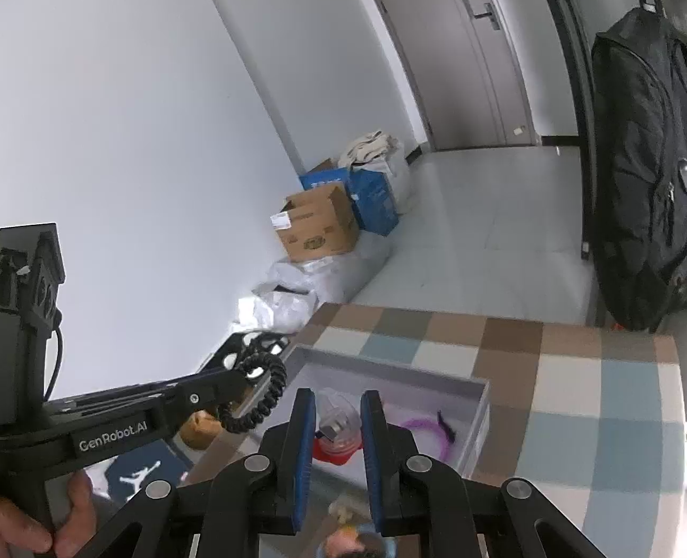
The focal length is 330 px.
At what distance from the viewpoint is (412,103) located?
2.24 metres

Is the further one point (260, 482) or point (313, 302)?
point (313, 302)

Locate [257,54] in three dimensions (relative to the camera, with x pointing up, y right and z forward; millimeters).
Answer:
(1018, -370, 1182)

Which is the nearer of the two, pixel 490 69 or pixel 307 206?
pixel 307 206

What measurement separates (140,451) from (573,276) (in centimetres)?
144.5

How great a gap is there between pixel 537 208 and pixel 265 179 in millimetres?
1184

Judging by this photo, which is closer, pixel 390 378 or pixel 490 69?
pixel 390 378

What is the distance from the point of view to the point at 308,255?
125.4 centimetres

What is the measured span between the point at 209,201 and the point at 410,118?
6.159ft

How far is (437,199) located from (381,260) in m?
0.63

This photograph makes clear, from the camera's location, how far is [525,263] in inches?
39.90

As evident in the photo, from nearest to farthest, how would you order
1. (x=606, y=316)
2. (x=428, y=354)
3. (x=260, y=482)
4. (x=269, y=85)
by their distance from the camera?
(x=260, y=482) → (x=428, y=354) → (x=606, y=316) → (x=269, y=85)

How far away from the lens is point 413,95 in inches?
86.24

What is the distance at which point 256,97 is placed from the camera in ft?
3.87

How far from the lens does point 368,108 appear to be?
1864 millimetres

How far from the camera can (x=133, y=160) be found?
83.2 centimetres

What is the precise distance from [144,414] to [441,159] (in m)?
2.44

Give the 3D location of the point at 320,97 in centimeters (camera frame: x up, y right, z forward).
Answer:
(95.2, -11.7, 152.2)

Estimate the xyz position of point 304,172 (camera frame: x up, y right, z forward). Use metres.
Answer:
(0.499, -0.177, 1.468)

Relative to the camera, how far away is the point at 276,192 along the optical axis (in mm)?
1303

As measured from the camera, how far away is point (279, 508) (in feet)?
0.20

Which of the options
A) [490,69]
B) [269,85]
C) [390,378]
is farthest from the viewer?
[490,69]

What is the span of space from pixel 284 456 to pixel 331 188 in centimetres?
118.5
